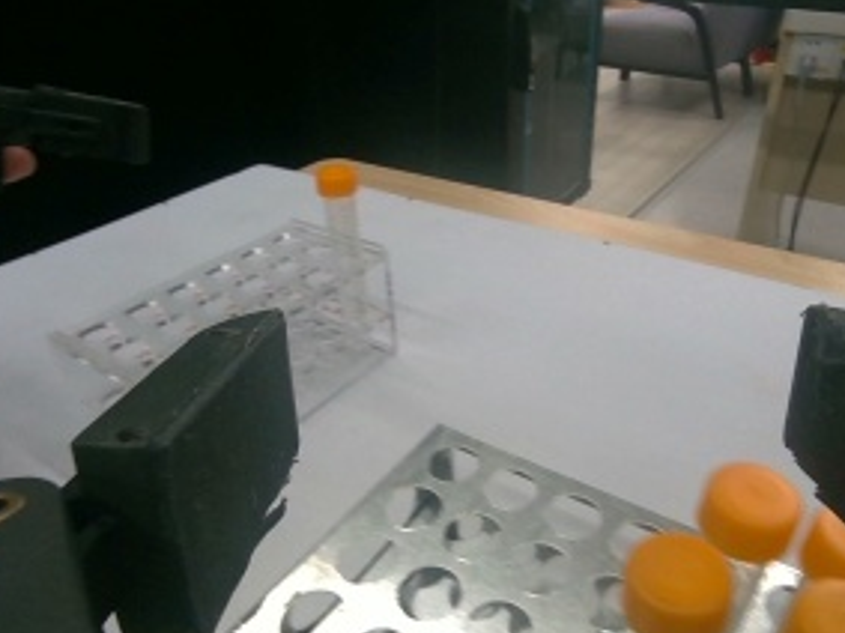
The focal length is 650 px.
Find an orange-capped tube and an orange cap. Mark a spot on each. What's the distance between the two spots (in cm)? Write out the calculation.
Orange-capped tube: at (837, 556), depth ≈ 12.9 cm
Orange cap: at (679, 580), depth ≈ 12.2 cm
Difference across the image ≈ 3.3 cm
Depth difference = 12.9 − 12.2 = 0.7 cm
Distance = √(difference across the image² + depth difference²) = √(3.3² + 0.7²) = 3.4 cm
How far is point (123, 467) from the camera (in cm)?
6.5
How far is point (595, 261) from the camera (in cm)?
51.2
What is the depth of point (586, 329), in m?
0.43
